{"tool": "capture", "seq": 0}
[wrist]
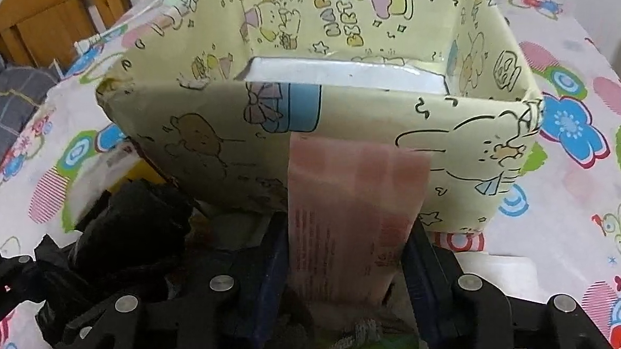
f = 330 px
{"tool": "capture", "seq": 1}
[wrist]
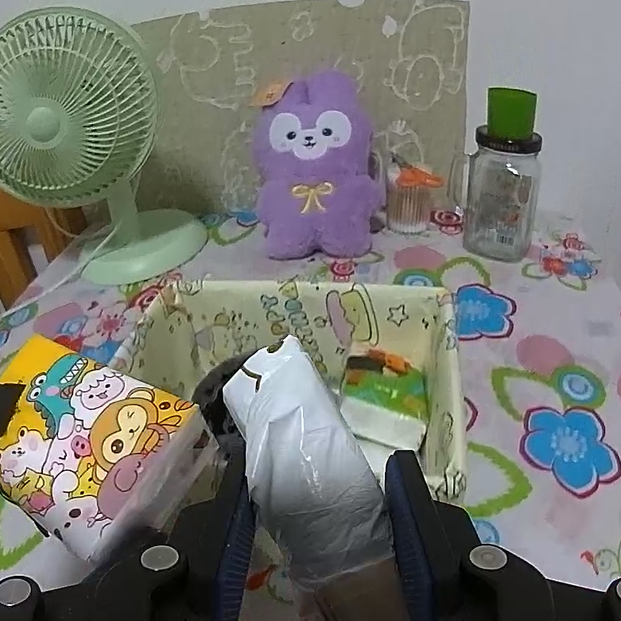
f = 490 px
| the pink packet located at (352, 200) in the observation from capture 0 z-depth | 10cm. |
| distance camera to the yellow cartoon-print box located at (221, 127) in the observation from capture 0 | 12cm. |
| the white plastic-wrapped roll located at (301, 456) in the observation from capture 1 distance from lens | 11cm. |
